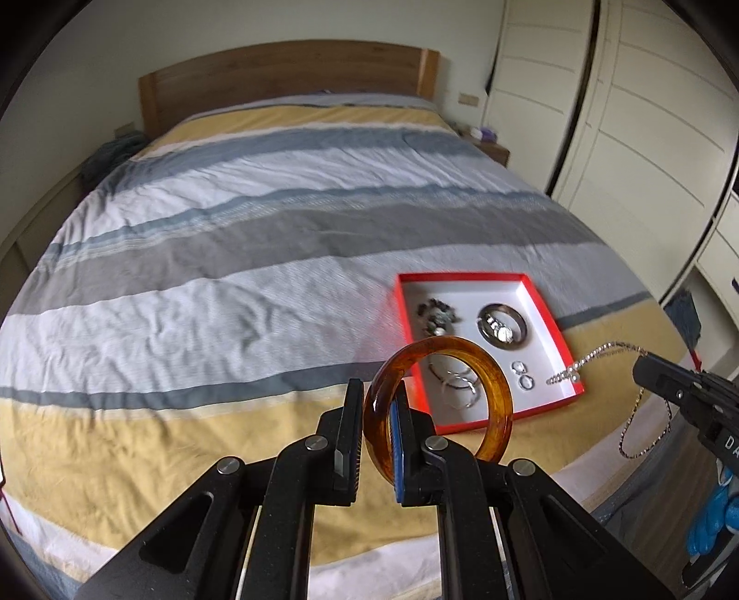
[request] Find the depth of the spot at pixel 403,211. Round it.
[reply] 54 cm
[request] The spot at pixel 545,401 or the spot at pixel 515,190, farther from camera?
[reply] the spot at pixel 515,190
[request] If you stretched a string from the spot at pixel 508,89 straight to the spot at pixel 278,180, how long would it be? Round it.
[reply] 183 cm
